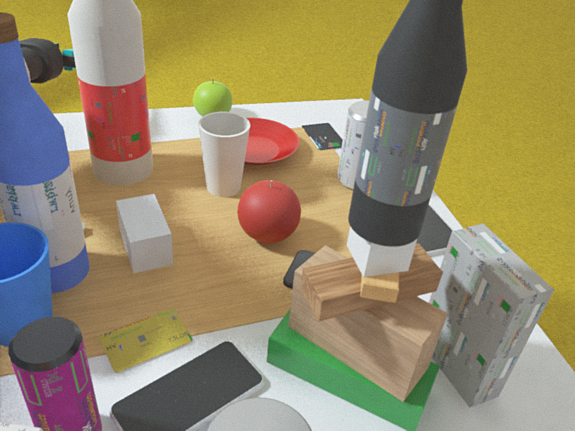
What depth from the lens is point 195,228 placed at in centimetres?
75.5

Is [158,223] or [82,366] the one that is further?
[158,223]

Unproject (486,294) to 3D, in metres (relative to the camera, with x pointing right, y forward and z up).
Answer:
(0.181, 0.510, -0.071)

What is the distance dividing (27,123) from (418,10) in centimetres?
37.4

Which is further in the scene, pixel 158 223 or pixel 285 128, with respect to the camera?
pixel 285 128

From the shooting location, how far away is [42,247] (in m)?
0.574

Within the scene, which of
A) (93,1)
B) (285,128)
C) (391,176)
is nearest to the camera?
(391,176)

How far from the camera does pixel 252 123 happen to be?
95.8cm

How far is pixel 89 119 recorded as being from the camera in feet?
2.503

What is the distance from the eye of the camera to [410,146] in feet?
1.254

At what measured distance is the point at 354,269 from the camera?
50.0cm

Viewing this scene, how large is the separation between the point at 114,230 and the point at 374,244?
0.416 m

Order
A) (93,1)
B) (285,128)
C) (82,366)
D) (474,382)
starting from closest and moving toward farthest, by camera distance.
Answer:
(82,366), (474,382), (93,1), (285,128)

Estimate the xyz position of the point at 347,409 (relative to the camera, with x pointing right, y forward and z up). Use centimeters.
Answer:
(5.9, 55.7, -19.1)

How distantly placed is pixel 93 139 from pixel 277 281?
329 mm

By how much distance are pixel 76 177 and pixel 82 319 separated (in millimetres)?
282

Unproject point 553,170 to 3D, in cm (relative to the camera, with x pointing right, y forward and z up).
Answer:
(103.5, 219.7, 17.5)

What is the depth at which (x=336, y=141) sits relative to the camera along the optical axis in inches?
37.99

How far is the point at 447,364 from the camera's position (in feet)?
1.933

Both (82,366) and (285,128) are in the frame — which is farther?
(285,128)

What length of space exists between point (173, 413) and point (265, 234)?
25.1 centimetres

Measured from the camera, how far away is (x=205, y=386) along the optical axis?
55.5 cm

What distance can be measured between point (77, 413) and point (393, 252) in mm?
289
